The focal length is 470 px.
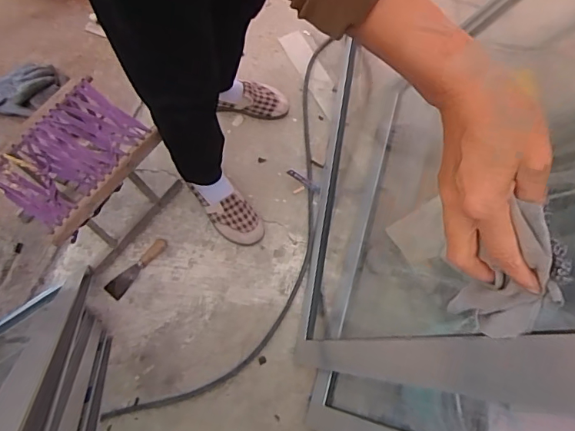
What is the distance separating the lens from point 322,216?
114.4 cm

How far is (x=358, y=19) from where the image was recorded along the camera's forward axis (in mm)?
315

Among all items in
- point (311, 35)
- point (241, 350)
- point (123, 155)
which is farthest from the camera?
point (311, 35)

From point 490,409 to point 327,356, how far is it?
1.365ft

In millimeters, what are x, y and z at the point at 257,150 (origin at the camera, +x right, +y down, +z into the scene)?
(-79, -170, 1214)

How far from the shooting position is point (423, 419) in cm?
73.7

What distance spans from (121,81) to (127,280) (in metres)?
0.531

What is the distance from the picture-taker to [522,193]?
332mm

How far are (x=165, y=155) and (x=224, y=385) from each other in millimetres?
575

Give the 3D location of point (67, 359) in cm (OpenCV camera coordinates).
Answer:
(-43.2, 28.2, 91.7)

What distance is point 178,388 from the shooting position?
103.6 centimetres

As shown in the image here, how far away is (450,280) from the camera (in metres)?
1.123

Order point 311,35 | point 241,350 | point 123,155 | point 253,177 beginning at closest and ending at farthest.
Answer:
point 123,155, point 241,350, point 253,177, point 311,35

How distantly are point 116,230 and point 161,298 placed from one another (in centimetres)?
19.1

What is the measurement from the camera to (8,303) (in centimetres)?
105.9

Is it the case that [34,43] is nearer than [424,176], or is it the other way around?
[424,176]

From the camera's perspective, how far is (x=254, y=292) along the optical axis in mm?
1099

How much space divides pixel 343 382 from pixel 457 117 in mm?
751

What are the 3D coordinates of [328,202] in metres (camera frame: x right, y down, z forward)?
(0.097, -0.031, 1.103)

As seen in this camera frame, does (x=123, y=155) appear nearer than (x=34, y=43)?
Yes

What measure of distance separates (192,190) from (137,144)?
0.748ft

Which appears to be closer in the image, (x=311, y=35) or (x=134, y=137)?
(x=134, y=137)

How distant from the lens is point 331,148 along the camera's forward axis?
3.958 ft
